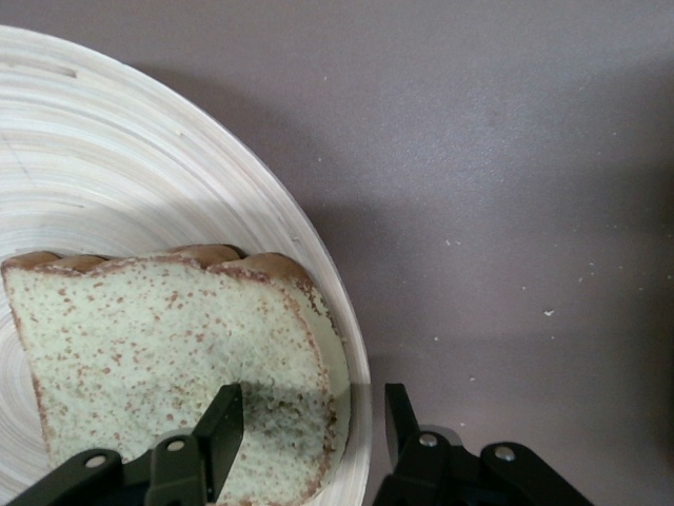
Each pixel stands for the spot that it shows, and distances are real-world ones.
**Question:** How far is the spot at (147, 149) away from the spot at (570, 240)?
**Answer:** ~186 mm

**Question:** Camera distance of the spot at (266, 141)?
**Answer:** ~189 mm

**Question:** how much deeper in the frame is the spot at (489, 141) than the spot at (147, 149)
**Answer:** ~24 mm

